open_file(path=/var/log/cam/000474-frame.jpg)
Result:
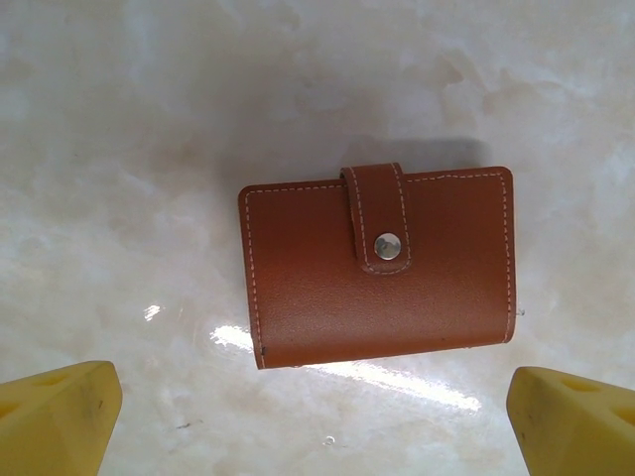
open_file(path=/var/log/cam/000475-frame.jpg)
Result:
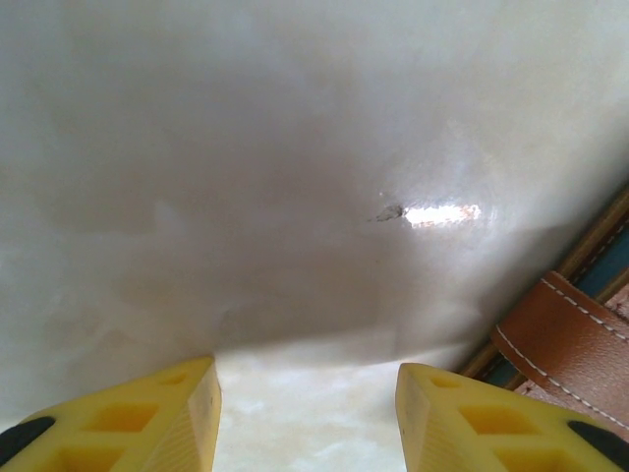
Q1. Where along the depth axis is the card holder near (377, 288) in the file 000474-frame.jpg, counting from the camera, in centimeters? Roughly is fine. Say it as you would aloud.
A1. fifteen centimetres

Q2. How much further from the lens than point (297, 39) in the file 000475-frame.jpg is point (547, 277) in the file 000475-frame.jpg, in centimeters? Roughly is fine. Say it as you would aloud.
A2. three centimetres

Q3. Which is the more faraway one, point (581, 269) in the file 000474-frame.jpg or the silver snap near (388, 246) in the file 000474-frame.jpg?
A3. point (581, 269) in the file 000474-frame.jpg

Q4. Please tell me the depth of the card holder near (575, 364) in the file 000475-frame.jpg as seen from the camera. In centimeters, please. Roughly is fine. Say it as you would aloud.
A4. eight centimetres

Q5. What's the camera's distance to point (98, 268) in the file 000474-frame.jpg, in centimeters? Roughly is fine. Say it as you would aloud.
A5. sixteen centimetres

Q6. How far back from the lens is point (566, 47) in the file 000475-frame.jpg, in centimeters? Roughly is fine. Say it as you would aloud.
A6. seven centimetres

